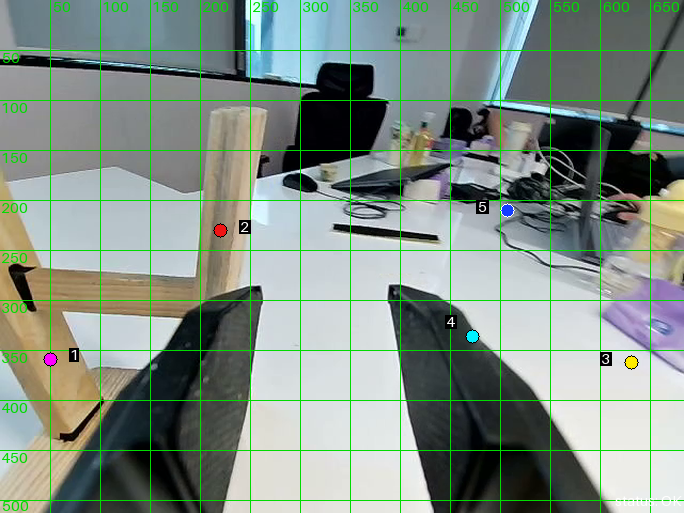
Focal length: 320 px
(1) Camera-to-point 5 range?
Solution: 31.7 in.
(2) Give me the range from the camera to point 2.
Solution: 5.5 in.
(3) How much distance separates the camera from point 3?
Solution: 13.8 in.
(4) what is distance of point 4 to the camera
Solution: 2.6 in.
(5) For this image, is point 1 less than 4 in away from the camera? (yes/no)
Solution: No.
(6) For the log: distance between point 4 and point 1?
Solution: 8.6 in.
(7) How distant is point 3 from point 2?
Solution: 17.3 in.
